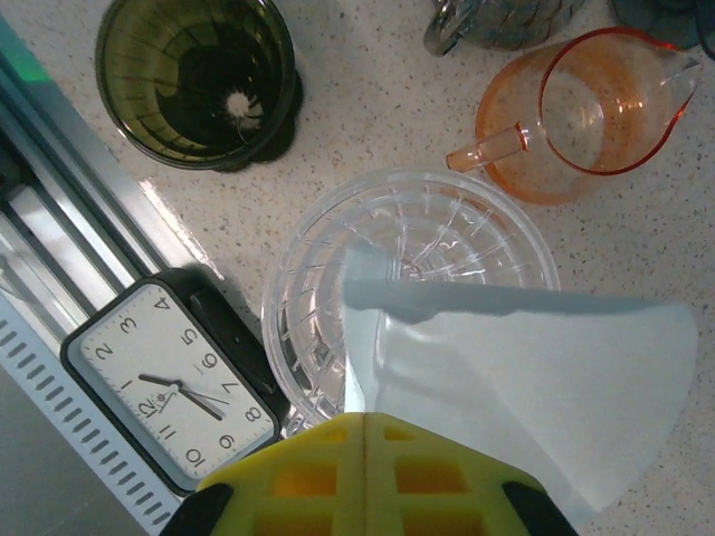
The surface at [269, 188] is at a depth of 31.8 cm.
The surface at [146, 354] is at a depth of 30.5 cm.
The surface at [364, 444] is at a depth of 7.4 cm.
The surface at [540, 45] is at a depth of 30.0 cm.
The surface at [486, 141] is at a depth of 24.3 cm.
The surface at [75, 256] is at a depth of 32.6 cm.
